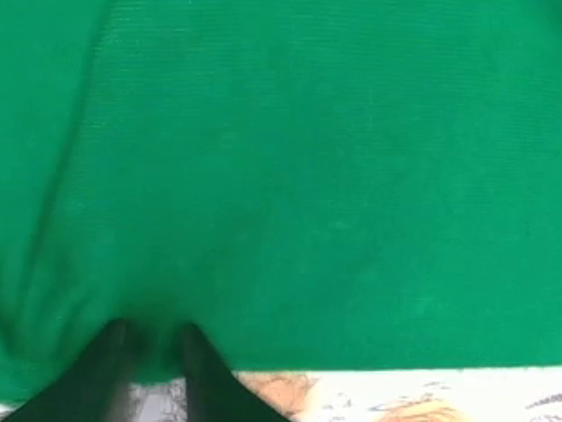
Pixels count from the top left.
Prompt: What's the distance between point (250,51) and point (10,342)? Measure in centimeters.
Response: It comes to 7.3 centimeters.

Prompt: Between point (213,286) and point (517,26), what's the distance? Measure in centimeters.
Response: Around 7.0 centimeters.

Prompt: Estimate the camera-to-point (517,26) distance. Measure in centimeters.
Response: The depth is 12.6 centimeters.

